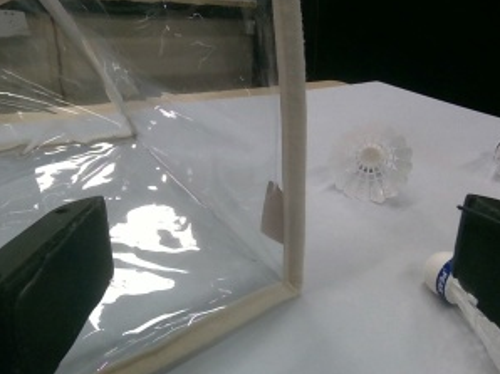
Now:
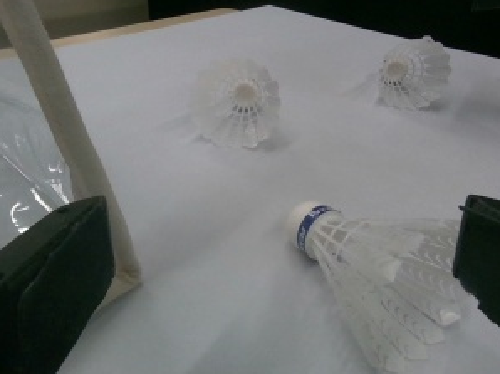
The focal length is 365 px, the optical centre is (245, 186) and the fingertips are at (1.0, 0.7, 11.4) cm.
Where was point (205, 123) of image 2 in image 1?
[339, 176]
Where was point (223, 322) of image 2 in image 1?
[373, 339]
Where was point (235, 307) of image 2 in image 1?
[381, 329]
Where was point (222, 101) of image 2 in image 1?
[350, 159]
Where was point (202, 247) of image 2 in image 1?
[346, 275]
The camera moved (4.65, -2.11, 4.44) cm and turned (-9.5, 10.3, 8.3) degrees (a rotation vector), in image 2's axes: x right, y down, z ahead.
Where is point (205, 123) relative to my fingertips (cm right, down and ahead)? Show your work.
Same point in image 1: (339, 176)
Lens distortion: small
Corrected for the turn = (339, 176) rotated by (9.5, -10.3, -8.3) degrees = (266, 107)
Disparity in x = 266 − 205 = 61 px
Pixels from centre = 266 − 245 = 21 px
Depth = (focal length × move right − pixels from centre × move ahead) ÷ disparity = (365 × 4.65 − 21 × 4.44) ÷ 61 = (1697.25 − 93.24) ÷ 61 = 1604.01 ÷ 61 = 26.3 cm
Right of the camera = (x − centre x) × depth ÷ focal length = (205 − 245) × 26.3 ÷ 365 = -2.9 cm
Down from the camera = (y − centre y) × depth ÷ focal length = (123 − 186) × 26.3 ÷ 365 = -4.5 cm
Offset = (right, down, depth) − fingertips = (-2.9, -4.5, 26.3) − (1.0, 0.7, 11.4) = (-3.9, -5.2, 14.9) cm
Between the fingers? no
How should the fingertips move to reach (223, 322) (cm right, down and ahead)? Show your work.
Same point in image 1: (373, 339)
Lens distortion: small
Corrected for the turn = (373, 339) rotated by (9.5, -10.3, -8.3) degrees = (313, 253)
Disparity in x = 313 − 223 = 90 px
Pixels from centre = 313 − 245 = 68 px
Depth = (focal length × move right − pixels from centre × move ahead) ÷ disparity = (365 × 4.65 − 68 × 4.44) ÷ 90 = (1697.25 − 301.92) ÷ 90 = 1395.33 ÷ 90 = 15.5 cm
Right of the camera = (x − centre x) × depth ÷ focal length = (223 − 245) × 15.5 ÷ 365 = -0.9 cm
Down from the camera = (y − centre y) × depth ÷ focal length = (322 − 186) × 15.5 ÷ 365 = 5.8 cm
Offset = (right, down, depth) − fingertips = (-0.9, 5.8, 15.5) − (1.0, 0.7, 11.4) = (-1.9, 5.1, 4.1) cm
Between the fingers? no
